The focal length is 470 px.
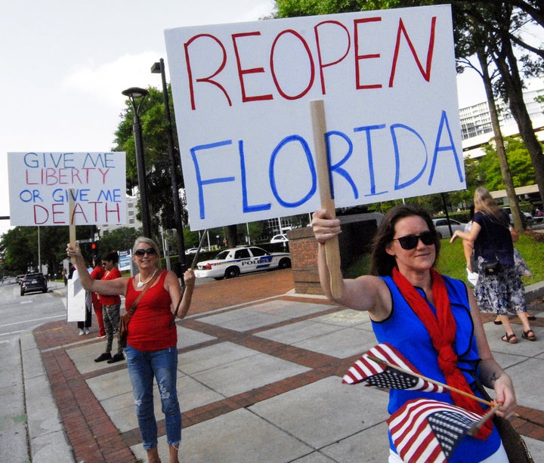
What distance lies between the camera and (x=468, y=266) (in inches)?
244

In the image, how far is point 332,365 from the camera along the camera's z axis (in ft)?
18.3

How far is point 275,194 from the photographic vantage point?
224 centimetres

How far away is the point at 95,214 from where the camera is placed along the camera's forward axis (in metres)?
5.55

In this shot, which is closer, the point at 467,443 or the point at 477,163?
the point at 467,443

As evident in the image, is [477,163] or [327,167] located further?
[477,163]

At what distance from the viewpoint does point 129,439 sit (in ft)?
14.2

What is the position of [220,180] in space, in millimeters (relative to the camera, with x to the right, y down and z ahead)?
(-246, -244, 2240)

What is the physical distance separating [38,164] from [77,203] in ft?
2.03

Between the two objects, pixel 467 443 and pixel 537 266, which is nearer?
pixel 467 443

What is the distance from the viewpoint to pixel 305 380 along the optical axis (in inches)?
204

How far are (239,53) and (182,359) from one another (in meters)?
5.59

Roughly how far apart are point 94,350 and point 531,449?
24.6 ft

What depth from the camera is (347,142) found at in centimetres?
224

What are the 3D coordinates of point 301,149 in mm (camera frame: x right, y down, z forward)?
(139, -393, 2246)

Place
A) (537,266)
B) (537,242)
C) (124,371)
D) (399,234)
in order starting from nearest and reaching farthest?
(399,234) < (124,371) < (537,266) < (537,242)

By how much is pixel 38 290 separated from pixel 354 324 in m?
34.5

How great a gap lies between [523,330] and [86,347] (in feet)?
24.8

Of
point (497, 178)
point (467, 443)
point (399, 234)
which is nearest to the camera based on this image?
point (467, 443)

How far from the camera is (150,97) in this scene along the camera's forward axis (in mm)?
33906

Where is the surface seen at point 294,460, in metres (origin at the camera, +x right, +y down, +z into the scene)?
(0.16, 1.69, 3.48)

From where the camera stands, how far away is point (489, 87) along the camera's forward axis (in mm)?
18609

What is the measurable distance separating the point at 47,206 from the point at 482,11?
584 inches
